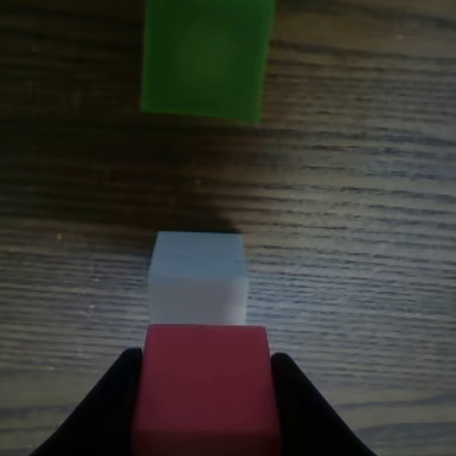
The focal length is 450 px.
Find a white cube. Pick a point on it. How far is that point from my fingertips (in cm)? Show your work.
Where the fingertips would meet: pixel (201, 380), depth ≈ 9.6 cm
White cube: pixel (199, 260), depth ≈ 12.4 cm
Forward = object depth − fingertip depth = 12.4 − 9.6 = 2.8 cm
Right of the fingertips ≈ 0.0 cm
Down from the fingertips ≈ -2.3 cm
Straight-line distance = √(forward² + right² + down²) = √(2.8² + 0.0² + (-2.3)²) = 3.6 cm
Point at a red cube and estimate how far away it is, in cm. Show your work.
Pixel: (205, 419)
Edge pixels: (138, 394), (273, 394)
Span in the image = 273 − 138 = 135 px
Physical span ≈ 2.4 cm
Distance = focal length × physical span ÷ span in the image = 450 × 2.4 ÷ 135 = 8.0 cm
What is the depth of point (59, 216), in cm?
13.6
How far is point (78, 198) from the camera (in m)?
0.134
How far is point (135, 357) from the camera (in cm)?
9.1
